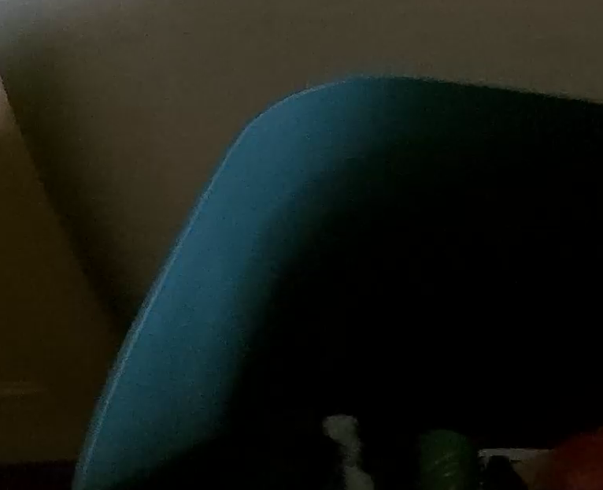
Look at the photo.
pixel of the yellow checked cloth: Yellow checked cloth not visible.
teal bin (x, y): [184, 308]
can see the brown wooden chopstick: 0.
